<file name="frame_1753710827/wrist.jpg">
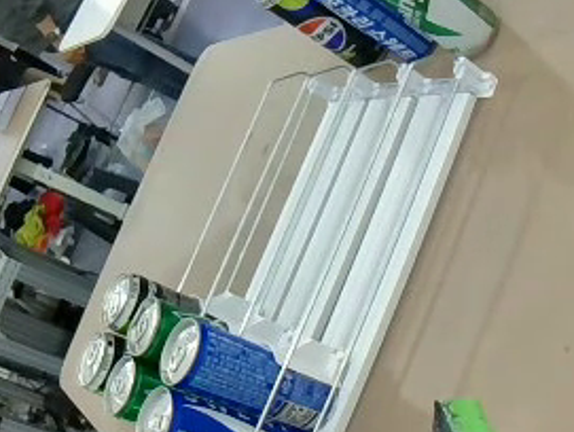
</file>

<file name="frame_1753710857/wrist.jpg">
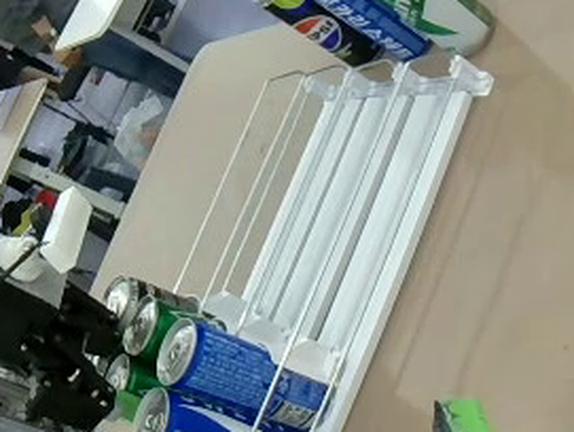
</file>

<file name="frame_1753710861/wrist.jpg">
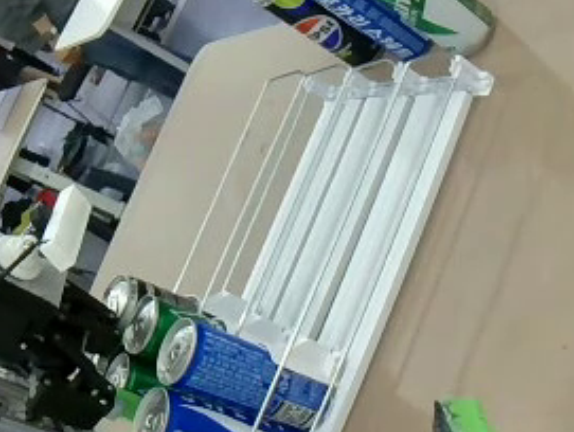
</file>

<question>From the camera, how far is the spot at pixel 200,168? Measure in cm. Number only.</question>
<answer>102</answer>
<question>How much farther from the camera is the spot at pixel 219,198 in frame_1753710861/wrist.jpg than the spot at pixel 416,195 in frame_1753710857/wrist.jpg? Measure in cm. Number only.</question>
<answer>31</answer>
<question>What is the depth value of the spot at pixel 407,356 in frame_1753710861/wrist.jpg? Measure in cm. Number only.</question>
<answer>56</answer>
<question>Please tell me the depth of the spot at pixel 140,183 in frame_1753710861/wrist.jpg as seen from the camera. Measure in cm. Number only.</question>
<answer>118</answer>
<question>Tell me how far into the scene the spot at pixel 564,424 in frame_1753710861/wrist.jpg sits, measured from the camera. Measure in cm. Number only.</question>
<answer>43</answer>
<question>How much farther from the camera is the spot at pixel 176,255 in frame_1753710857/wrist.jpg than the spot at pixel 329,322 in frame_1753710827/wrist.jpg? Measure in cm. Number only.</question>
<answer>32</answer>
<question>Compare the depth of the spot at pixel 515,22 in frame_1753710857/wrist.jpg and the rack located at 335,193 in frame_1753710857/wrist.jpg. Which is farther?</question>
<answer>rack located at 335,193 in frame_1753710857/wrist.jpg</answer>
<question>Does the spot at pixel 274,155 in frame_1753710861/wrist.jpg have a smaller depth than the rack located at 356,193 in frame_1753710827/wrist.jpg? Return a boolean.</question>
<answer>false</answer>
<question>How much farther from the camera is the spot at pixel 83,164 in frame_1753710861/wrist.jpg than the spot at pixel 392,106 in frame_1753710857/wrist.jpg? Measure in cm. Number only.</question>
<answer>283</answer>
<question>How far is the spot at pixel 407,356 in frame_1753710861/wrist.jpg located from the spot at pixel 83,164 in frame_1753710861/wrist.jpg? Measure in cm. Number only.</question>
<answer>316</answer>
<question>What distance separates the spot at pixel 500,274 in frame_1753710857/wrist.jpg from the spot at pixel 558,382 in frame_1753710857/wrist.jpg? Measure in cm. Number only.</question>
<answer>10</answer>
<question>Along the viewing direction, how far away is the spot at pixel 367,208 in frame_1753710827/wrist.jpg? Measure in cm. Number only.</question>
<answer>67</answer>
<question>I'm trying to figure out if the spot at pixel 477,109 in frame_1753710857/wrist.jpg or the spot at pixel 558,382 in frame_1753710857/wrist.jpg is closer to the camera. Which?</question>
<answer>spot at pixel 558,382 in frame_1753710857/wrist.jpg</answer>
